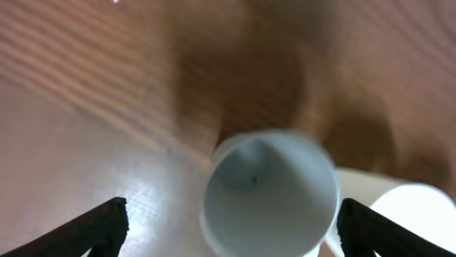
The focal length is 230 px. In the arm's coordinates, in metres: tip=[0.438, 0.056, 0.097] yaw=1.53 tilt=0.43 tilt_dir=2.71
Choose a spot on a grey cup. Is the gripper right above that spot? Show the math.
Grey cup: pixel (269, 193)
Going straight down, the gripper lands at: (207, 160)
Error right in the picture ~ 0.050 m
Error up in the picture ~ -0.025 m
Picture right, in the arm's axes = (cos(yaw), sin(yaw)) = (cos(1.53), sin(1.53)) = (0.041, 0.999)
Picture up, in the arm's axes = (-sin(yaw), cos(yaw)) = (-0.999, 0.041)
Move = error right * picture right + error up * picture up = 0.050 * (0.041, 0.999) + (-0.025) * (-0.999, 0.041) = (0.027, 0.049) m
Goal = tip + move = (0.438, 0.056) + (0.027, 0.049) = (0.465, 0.105) m
Distance to move = sqrt(0.027**2 + 0.049**2) = 0.056 m
Lined up (within 0.02 m)? 0.056 >= 0.02, so no
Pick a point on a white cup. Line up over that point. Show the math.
White cup: pixel (410, 214)
Going straight down, the gripper lands at: (207, 160)
Error right in the picture ~ 0.122 m
Error up in the picture ~ -0.022 m
Picture right, in the arm's axes = (cos(yaw), sin(yaw)) = (cos(1.53), sin(1.53)) = (0.041, 0.999)
Picture up, in the arm's axes = (-sin(yaw), cos(yaw)) = (-0.999, 0.041)
Move = error right * picture right + error up * picture up = 0.122 * (0.041, 0.999) + (-0.022) * (-0.999, 0.041) = (0.027, 0.121) m
Goal = tip + move = (0.438, 0.056) + (0.027, 0.121) = (0.465, 0.177) m
Distance to move = sqrt(0.027**2 + 0.121**2) = 0.124 m
Lined up already (within 0.02 m)? 0.124 >= 0.02, so no
